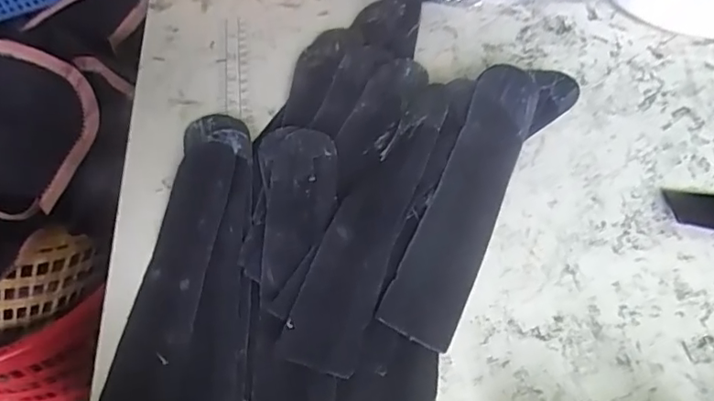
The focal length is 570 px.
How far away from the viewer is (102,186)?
0.724 m

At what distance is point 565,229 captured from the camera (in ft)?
0.970

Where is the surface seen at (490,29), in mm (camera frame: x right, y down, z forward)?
(95, -122, 405)

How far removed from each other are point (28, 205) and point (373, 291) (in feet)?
1.977

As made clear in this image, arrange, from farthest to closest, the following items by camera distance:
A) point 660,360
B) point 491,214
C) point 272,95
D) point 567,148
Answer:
point 272,95 → point 567,148 → point 491,214 → point 660,360

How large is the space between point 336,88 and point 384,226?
0.116 meters

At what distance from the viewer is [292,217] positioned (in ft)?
0.952

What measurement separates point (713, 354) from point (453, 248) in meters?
0.122

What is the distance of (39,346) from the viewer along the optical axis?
0.826 meters

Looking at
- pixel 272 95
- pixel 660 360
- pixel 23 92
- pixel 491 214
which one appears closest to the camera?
pixel 660 360

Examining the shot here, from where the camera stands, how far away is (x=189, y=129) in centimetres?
35.3

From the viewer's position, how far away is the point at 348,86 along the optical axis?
360mm

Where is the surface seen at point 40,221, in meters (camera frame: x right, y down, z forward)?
(-0.395, 0.026, 0.711)

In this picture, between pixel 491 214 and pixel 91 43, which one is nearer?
pixel 491 214

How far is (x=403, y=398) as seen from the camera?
238 mm

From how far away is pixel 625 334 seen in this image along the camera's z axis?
258mm

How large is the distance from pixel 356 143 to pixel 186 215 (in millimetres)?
103

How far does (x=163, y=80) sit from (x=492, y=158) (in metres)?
0.232

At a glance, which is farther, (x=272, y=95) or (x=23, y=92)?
(x=23, y=92)

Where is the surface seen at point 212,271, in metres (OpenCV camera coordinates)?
(-0.071, 0.035, 0.279)

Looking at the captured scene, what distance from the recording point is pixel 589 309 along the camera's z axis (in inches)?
10.49

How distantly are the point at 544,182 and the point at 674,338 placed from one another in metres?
0.102
